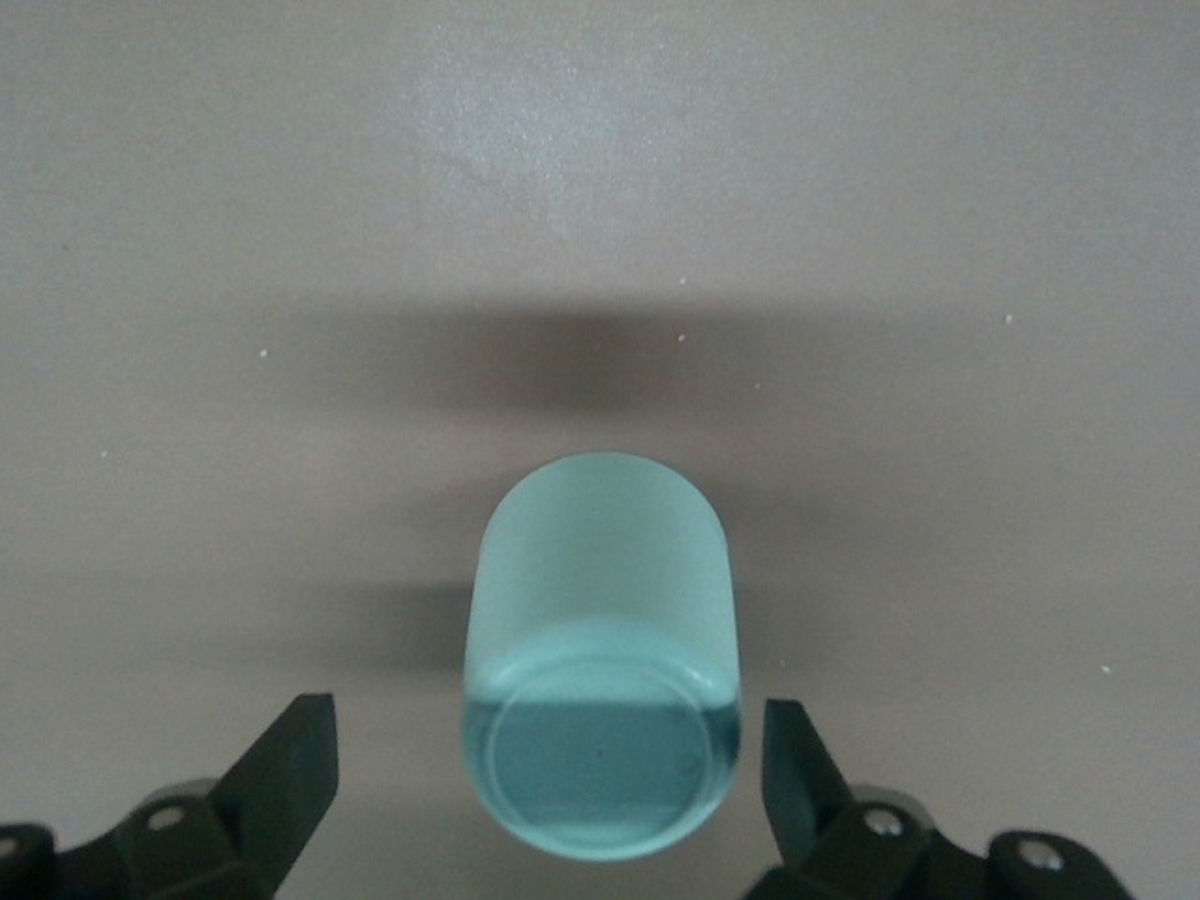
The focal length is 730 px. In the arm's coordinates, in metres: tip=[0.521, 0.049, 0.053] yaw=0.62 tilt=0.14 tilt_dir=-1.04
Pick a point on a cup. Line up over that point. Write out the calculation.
Cup: pixel (600, 649)
Going straight down, the gripper lands at: (556, 717)
Offset right in the picture ≈ 0.011 m
Offset up in the picture ≈ 0.030 m
Picture right, in the arm's axes = (cos(yaw), sin(yaw)) = (cos(0.62), sin(0.62)) = (0.814, 0.581)
Picture up, in the arm's axes = (-sin(yaw), cos(yaw)) = (-0.581, 0.814)
Move = offset right × picture right + offset up × picture up = 0.011 × (0.814, 0.581) + 0.030 × (-0.581, 0.814) = (-0.008, 0.031) m
New position = tip + move = (0.521, 0.049) + (-0.008, 0.031) = (0.513, 0.080) m
Length of the move = √((-0.008)² + 0.031²) = 0.032 m
Lined up before the move (within 0.02 m)? 0.032 ≥ 0.02, so no
